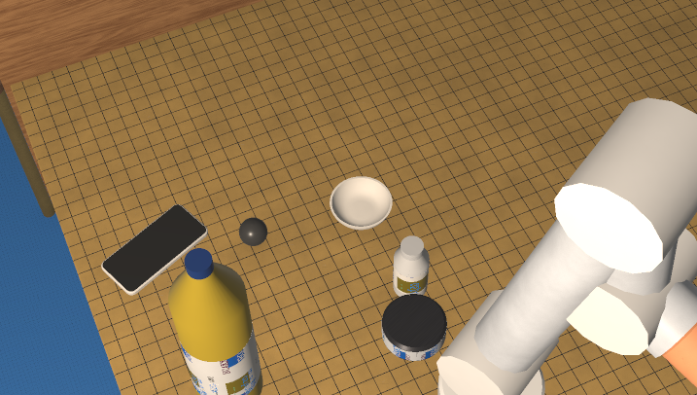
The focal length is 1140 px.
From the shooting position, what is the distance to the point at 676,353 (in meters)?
1.094

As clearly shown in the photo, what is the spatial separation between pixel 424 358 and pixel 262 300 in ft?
0.768

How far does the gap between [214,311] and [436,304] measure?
362 mm

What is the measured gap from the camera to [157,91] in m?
1.750

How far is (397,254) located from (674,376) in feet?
1.277

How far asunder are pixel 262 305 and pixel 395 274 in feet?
0.606

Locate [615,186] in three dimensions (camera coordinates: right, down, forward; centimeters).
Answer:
(21.3, -0.9, 90.7)

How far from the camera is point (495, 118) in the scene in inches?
67.27

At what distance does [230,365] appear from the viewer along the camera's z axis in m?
1.337

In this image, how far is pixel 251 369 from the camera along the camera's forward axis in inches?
54.55

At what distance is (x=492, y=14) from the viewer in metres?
1.827

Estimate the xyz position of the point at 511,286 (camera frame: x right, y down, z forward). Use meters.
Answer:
(0.171, 0.093, 1.189)

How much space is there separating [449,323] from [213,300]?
0.399 m

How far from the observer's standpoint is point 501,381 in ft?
4.248

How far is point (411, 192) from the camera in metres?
1.636

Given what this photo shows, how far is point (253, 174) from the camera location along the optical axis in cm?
165.9

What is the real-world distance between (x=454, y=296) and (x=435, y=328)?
0.081m

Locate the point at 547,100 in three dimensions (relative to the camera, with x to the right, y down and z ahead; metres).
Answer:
(0.302, -0.146, 1.725)
